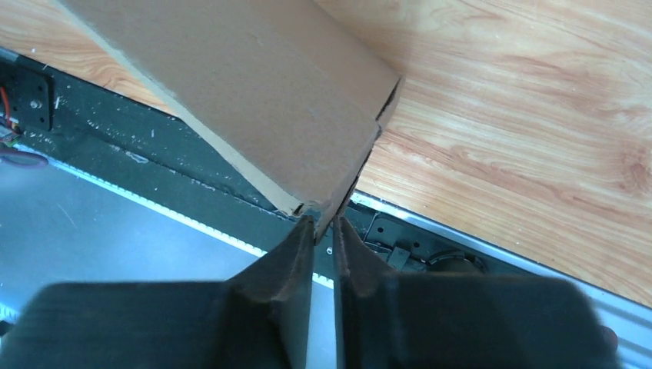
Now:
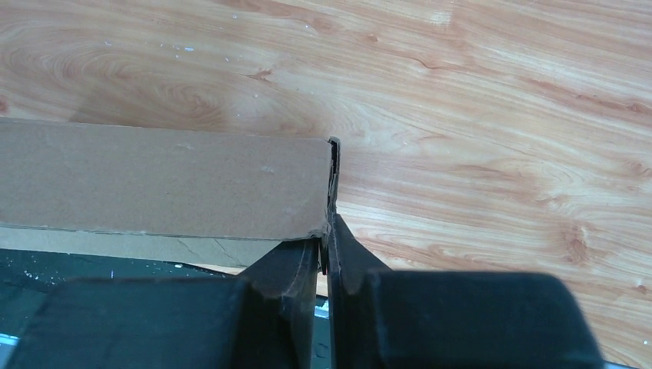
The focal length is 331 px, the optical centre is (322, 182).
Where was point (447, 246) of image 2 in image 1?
[474, 149]
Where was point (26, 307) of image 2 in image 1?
[92, 151]
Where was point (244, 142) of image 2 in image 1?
moved
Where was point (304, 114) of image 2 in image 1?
out of view
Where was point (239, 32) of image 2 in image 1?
out of view
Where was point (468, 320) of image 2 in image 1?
on the gripper
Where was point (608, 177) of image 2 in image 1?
out of view
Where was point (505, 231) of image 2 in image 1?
[547, 141]
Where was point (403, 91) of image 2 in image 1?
out of view
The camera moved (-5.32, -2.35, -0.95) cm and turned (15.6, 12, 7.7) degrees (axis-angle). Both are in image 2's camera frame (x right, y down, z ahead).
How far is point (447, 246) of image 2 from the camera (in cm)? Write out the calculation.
Match in image 1: (474, 149)
Lens distortion: small
Corrected for the turn = (474, 149) rotated by (-15.6, -12, -7.7) degrees = (397, 225)
Shift in x = 397 - 447 = -50 px
Pixels from centre = 397 - 322 = 75 px
Depth = (focal length · move right - pixels from centre · move ahead) / shift = (331 · (-5.32) - 75 · (-0.95)) / (-50) = (-1760.92 - (-71.25)) / (-50) = -1689.67 / (-50) = 33.8 cm
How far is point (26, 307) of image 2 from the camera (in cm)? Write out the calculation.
Match in image 1: (92, 151)
Lens distortion: small
Corrected for the turn = (92, 151) rotated by (-15.6, -12, -7.7) degrees = (-35, 289)
Shift in x = -35 - 26 = -61 px
Pixels from centre = -35 - 322 = -357 px
Depth = (focal length · move right - pixels from centre · move ahead) / shift = (331 · (-5.32) - (-357) · (-0.95)) / (-61) = (-1760.92 - 339.15) / (-61) = -2100.07 / (-61) = 34.4 cm
